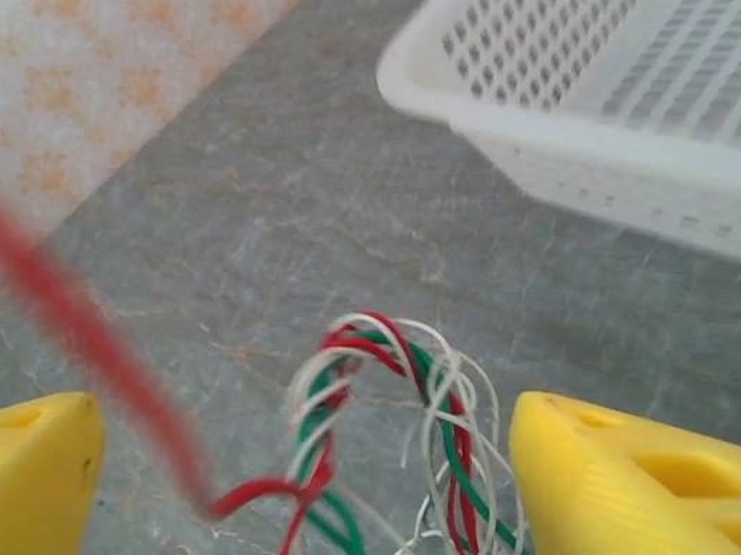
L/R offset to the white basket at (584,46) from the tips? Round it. 6in to the right.
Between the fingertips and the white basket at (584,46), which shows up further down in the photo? The fingertips.
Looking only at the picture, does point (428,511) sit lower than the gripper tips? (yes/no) Yes.
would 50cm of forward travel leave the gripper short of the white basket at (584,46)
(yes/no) No.
